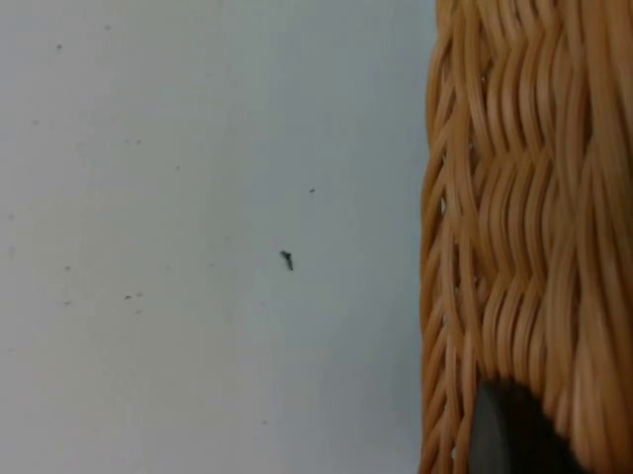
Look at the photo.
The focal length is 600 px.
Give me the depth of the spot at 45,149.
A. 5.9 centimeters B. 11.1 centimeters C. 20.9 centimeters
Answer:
C
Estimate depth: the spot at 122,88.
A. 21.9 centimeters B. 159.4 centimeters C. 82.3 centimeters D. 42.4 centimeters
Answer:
A
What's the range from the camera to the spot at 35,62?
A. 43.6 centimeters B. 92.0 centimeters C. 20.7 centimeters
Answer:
C
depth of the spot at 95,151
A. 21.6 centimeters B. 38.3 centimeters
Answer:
A
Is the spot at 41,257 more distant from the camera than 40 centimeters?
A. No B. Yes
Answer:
A
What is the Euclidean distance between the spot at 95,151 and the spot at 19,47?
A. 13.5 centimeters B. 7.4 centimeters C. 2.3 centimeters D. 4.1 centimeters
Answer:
D
